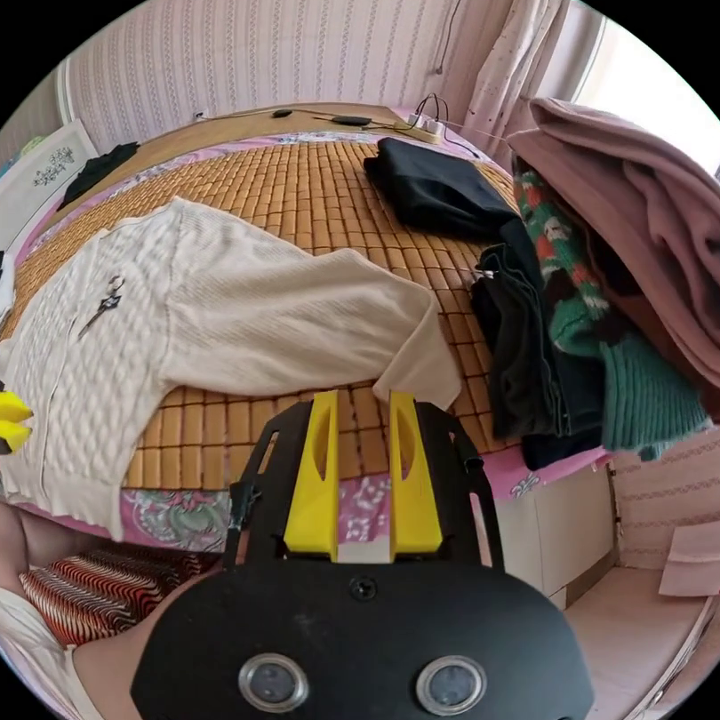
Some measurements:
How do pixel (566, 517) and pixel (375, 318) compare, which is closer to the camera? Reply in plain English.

Pixel (375, 318) is closer.

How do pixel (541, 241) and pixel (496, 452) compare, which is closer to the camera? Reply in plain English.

Pixel (541, 241) is closer.

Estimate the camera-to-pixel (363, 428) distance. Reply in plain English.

Close to 21.8 centimeters.

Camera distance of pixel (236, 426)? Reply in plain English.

Around 20.7 centimeters.

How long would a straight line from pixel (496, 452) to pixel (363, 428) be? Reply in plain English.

Just about 13.9 centimeters.

